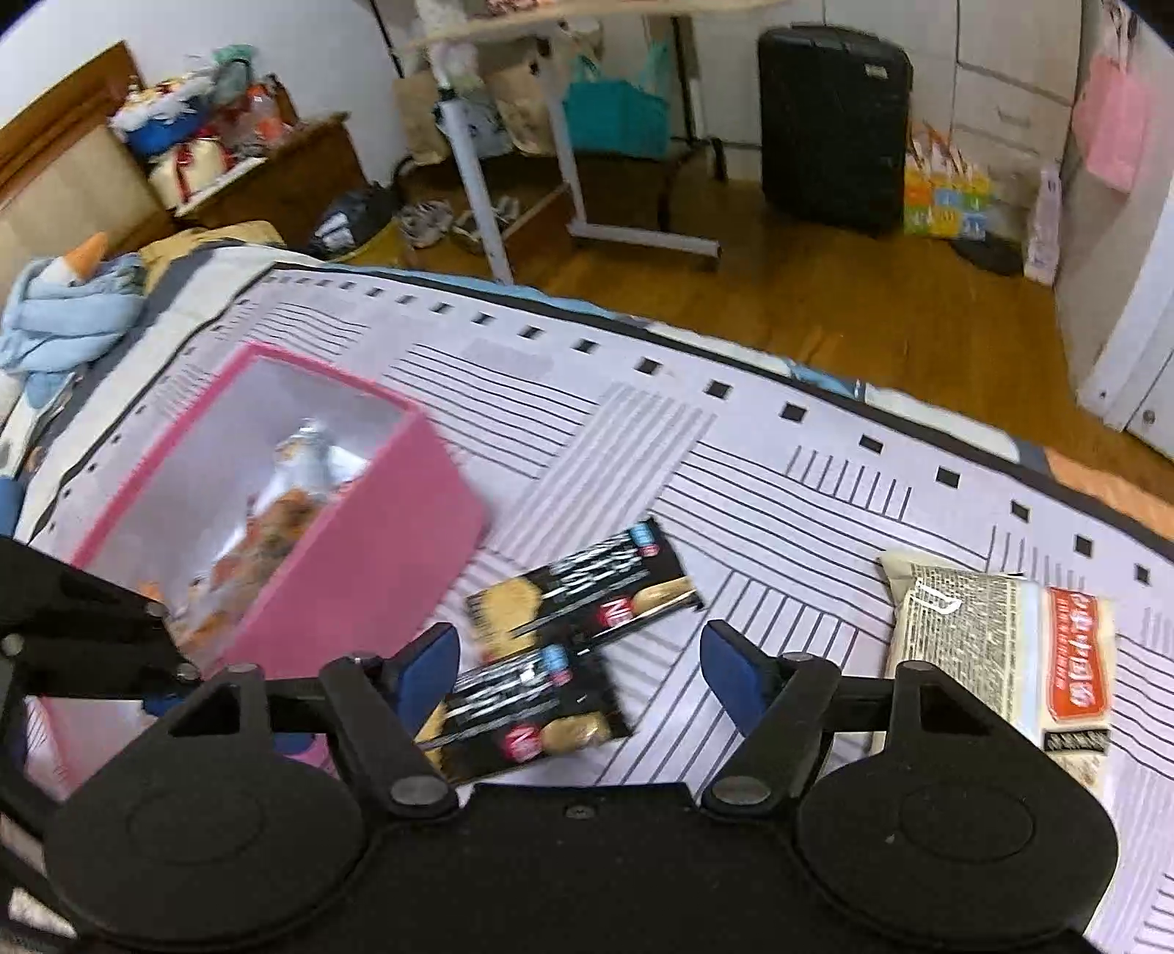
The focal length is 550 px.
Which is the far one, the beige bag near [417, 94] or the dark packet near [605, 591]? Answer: The beige bag.
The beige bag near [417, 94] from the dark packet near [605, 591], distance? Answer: Approx. 174.0 centimeters.
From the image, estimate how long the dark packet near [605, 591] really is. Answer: Approx. 11.4 centimeters.
